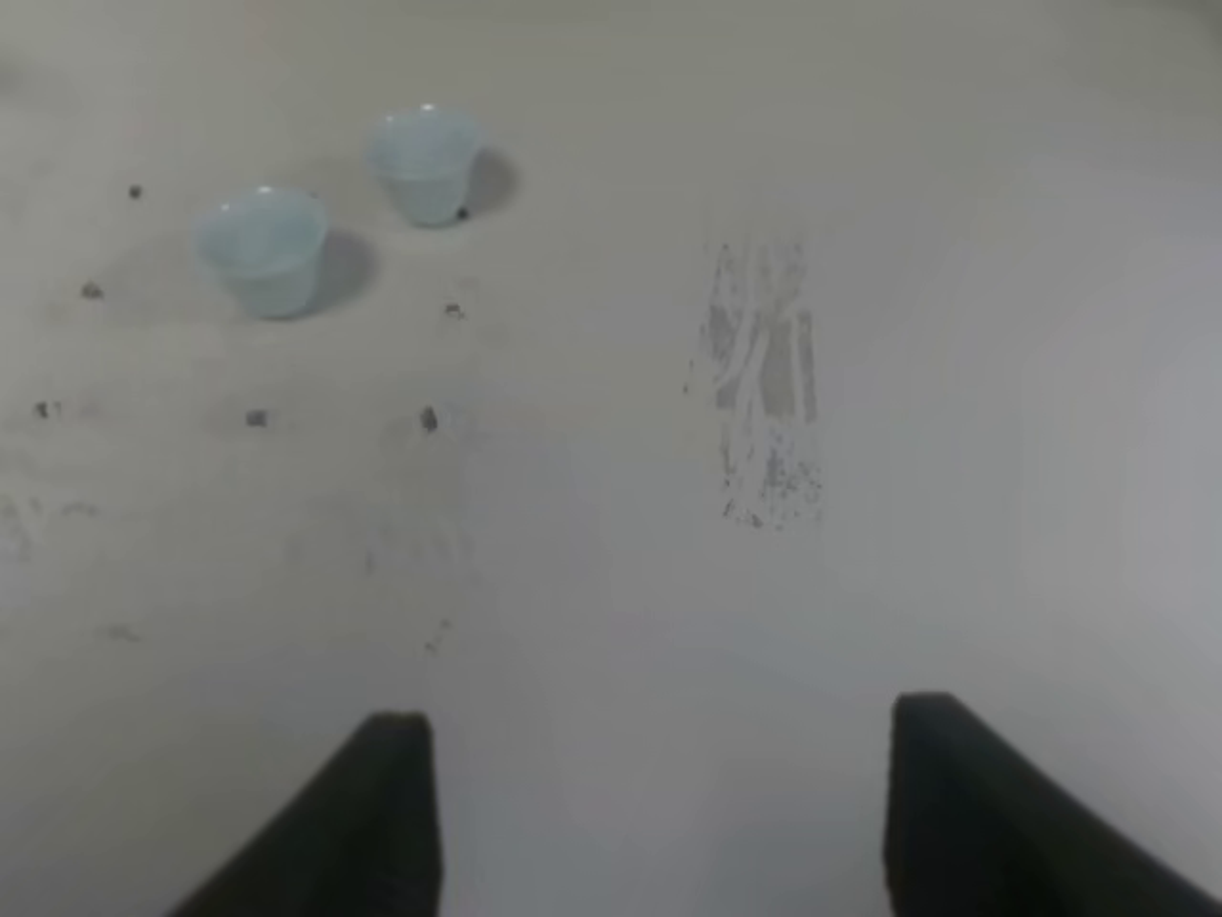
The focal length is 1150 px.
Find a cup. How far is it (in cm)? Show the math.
Location: (260, 239)
Edges: (261, 188), (261, 318)
Apparent span = 318 - 188 = 130 px
Actual span ≈ 5.6 cm
Distance = focal length * actual span / apparent span = 1150 * 5.6 / 130 = 49.5 cm
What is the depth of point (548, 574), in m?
0.429
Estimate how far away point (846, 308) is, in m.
0.516
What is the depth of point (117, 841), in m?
0.368
